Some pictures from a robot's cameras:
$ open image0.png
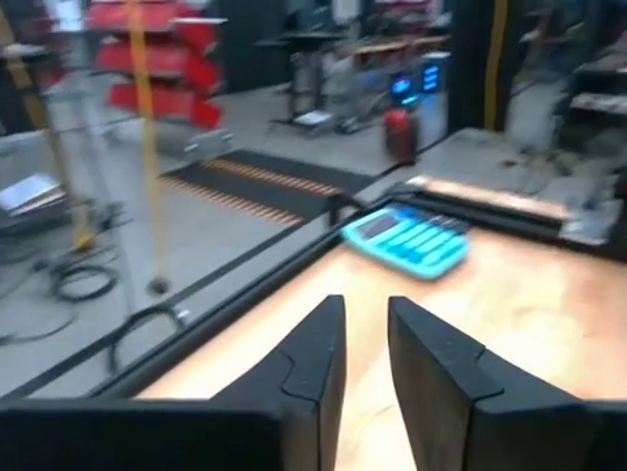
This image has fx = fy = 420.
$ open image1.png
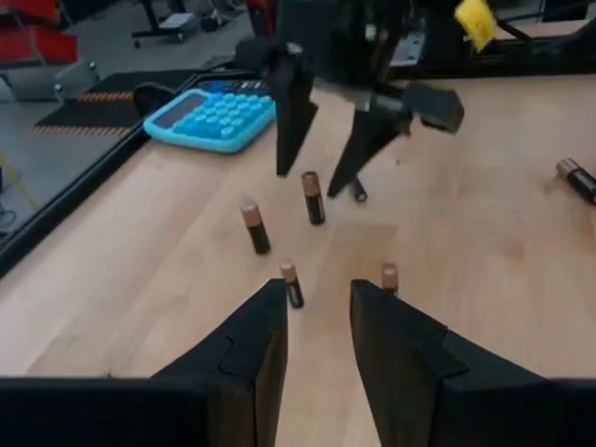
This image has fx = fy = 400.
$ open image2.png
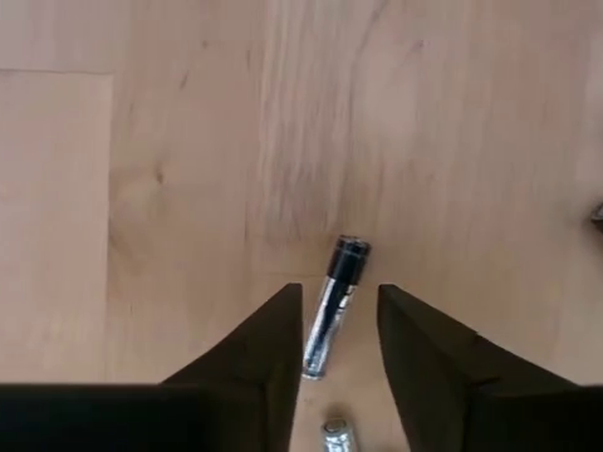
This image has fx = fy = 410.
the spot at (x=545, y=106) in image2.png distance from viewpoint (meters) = 0.11
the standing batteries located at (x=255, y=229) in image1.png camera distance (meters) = 0.32
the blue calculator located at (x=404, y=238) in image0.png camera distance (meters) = 0.58
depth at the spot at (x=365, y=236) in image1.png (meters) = 0.33
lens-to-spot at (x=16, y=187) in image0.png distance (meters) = 2.63
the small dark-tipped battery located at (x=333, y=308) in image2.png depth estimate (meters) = 0.12
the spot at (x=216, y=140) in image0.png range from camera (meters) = 4.00
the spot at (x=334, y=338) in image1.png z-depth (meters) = 0.27
